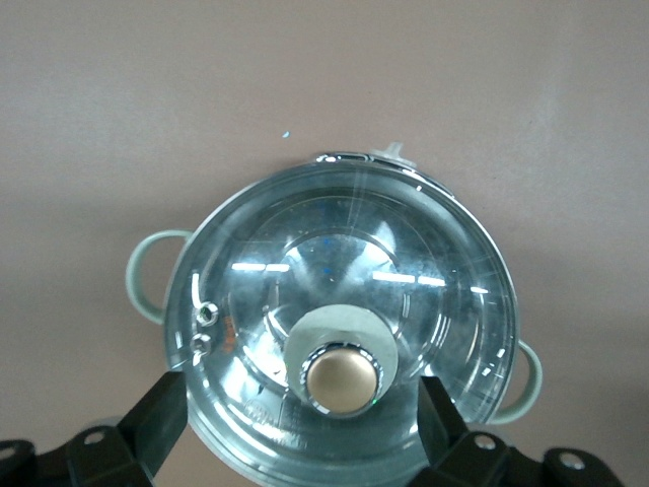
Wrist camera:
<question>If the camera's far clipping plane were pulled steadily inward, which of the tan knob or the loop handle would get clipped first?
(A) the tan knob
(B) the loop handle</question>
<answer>(B) the loop handle</answer>
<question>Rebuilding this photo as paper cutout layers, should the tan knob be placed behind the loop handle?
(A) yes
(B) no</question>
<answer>(B) no</answer>
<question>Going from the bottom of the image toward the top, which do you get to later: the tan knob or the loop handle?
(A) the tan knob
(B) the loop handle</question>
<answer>(B) the loop handle</answer>
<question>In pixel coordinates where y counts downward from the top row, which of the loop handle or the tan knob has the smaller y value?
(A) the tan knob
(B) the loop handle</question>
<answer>(B) the loop handle</answer>
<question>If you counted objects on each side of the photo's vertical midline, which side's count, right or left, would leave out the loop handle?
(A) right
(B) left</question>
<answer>(A) right</answer>
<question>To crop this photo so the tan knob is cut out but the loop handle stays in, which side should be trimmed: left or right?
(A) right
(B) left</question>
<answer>(A) right</answer>
